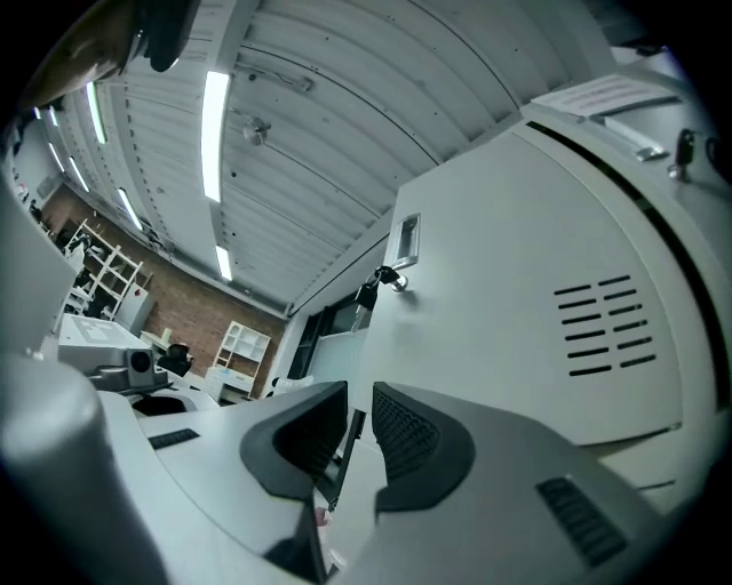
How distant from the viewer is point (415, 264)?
0.205m

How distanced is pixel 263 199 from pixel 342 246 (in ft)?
3.417

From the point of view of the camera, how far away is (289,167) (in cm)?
124.9

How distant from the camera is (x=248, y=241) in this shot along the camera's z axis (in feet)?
7.464

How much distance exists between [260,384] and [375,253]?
13.389ft

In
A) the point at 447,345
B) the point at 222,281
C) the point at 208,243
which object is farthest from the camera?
the point at 222,281

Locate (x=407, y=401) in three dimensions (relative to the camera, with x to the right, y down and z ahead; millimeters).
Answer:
(21, 55, 78)

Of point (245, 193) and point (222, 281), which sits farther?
point (222, 281)

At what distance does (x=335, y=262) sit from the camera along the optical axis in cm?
226.6

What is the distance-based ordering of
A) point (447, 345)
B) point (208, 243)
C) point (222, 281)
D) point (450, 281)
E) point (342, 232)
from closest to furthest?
point (447, 345) < point (450, 281) < point (342, 232) < point (208, 243) < point (222, 281)

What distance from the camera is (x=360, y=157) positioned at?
111.3cm

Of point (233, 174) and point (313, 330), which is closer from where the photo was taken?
point (233, 174)

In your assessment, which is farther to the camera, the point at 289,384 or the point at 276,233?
the point at 276,233

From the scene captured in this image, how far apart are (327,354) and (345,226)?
172.4 cm

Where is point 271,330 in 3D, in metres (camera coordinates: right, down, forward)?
(-2.327, 0.934, 3.932)

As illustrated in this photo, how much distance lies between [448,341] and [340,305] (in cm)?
275.7

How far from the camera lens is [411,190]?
0.322m

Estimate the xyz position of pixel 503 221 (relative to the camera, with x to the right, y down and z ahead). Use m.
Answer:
(0.141, -0.074, 0.141)

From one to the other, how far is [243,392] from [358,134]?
469.9cm

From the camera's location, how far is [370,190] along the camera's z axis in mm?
1346

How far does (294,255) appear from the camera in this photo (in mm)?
2366

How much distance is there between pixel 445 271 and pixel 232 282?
15.224ft

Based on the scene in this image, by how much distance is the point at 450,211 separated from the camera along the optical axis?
0.207m
